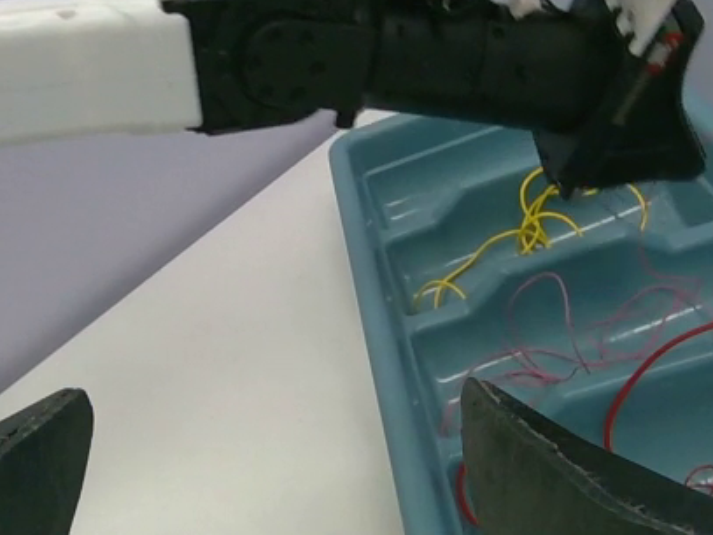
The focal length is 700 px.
**Distance of the tray near (374, 237) from the lens? Tell me briefly.**
0.606 metres or so.

**Does the spot at (585, 370) or the spot at (524, 123) sit farther from the camera? Tell me briefly.**
The spot at (585, 370).

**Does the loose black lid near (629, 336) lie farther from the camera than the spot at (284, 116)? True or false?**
I don't see any loose black lid in this image.

